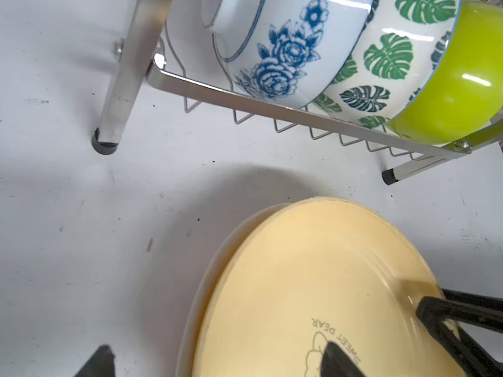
**Question:** Splitting the photo down the middle, which half would be wrong to throw away if the lime bowl at pixel x=465, y=68 is needed, right or left?
**Answer:** right

**Question:** To tow the green-leaf bowl at pixel x=412, y=30 toward the nearer side edge of the picture, do you pull it left?
**Answer:** no

**Question:** If you stood in front of the camera looking at it, would the green-leaf bowl at pixel x=412, y=30 be on your right?
**Answer:** no

